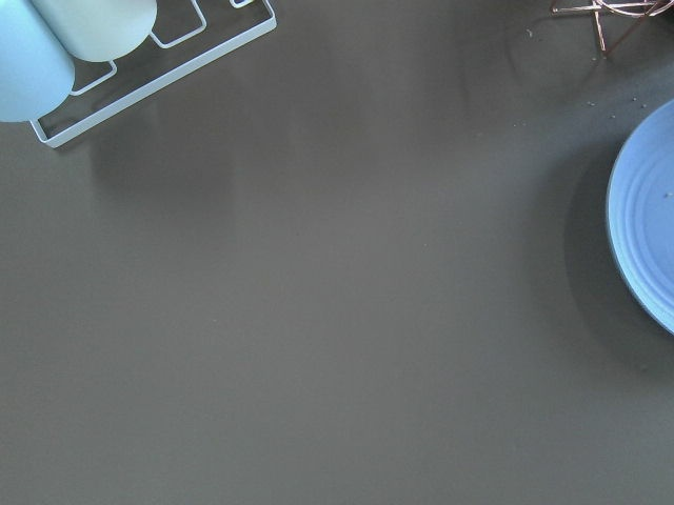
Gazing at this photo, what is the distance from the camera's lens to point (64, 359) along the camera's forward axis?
404 millimetres

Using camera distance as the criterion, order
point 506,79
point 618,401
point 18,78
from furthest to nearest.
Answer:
point 506,79, point 618,401, point 18,78

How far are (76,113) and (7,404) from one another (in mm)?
253

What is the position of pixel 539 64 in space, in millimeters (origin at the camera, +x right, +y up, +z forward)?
(178, 168, 432)

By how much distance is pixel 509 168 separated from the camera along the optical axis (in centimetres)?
42.0

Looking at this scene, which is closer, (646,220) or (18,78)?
(18,78)

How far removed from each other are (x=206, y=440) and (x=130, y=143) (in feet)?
0.852

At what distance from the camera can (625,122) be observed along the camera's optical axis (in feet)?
1.395

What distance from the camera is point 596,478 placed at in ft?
1.275

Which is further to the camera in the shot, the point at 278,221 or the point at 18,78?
the point at 278,221

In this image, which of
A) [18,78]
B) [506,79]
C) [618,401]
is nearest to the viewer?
[18,78]

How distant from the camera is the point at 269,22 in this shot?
1.406ft

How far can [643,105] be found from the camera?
1.398ft

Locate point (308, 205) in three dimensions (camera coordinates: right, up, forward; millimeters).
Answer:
(-25, 42, 418)

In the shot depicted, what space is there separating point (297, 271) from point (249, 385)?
0.331 ft

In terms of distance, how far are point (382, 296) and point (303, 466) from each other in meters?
0.151

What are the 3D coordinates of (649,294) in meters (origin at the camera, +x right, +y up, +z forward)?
(0.251, -0.031, 0.394)

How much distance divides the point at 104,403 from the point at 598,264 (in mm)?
424

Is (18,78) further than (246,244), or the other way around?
(246,244)

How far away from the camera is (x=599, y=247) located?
0.412 m

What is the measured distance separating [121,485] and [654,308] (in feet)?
1.467

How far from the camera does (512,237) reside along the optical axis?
41.3 centimetres

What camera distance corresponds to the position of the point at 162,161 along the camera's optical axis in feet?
1.390
